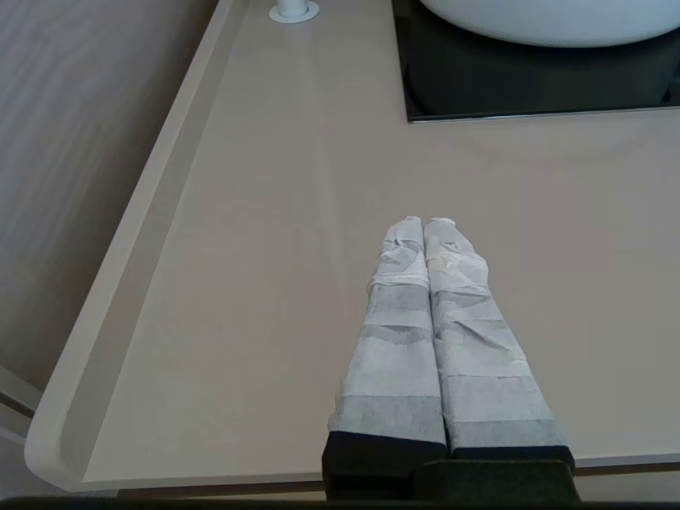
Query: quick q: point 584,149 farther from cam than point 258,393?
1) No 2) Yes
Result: 2
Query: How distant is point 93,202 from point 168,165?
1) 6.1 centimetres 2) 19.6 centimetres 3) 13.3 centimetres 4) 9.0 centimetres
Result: 1
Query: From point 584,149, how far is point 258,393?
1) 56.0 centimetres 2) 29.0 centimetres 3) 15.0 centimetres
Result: 2
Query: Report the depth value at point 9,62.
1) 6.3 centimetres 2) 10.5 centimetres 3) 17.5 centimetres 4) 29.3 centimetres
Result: 4
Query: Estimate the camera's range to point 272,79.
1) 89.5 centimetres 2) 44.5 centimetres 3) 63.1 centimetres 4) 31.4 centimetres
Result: 2
